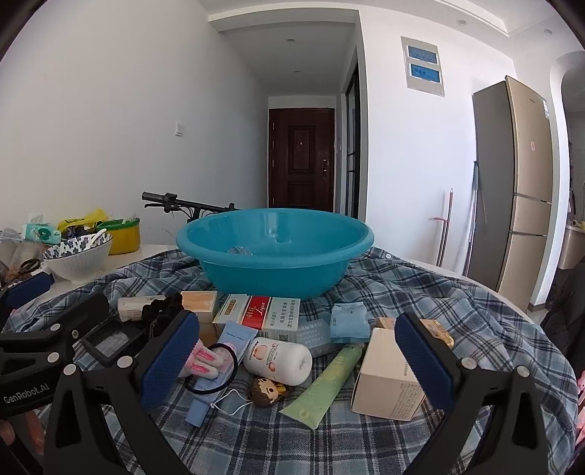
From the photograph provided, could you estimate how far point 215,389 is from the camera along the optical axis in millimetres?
147

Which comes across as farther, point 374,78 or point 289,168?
point 289,168

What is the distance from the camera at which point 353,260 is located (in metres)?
0.503

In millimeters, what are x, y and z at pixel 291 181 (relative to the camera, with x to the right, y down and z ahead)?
(-25, -1038, 4222)

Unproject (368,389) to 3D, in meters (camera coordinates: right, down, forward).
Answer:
(0.057, 0.114, 0.141)

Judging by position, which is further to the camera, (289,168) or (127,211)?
(289,168)

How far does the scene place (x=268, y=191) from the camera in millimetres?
4308

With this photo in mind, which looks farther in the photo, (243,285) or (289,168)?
(289,168)

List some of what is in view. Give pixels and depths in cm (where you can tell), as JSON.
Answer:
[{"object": "plaid cloth", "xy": [429, 295]}, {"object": "green tube", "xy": [329, 382], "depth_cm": 17.5}, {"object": "blue plastic basin", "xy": [276, 250], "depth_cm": 53.1}, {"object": "white bottle", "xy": [279, 357], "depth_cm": 17.2}, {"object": "cardboard box", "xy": [387, 378], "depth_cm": 13.2}]

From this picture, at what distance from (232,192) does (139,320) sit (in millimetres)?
2362

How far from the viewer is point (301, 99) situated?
3795mm

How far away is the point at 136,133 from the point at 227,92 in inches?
56.46

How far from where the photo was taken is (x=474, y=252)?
1421 mm

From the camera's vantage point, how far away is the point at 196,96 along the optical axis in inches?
55.78

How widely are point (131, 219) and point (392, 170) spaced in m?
1.524

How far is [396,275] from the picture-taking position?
41.1 centimetres

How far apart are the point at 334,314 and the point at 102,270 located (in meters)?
0.536

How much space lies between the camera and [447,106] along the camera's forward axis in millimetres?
1254
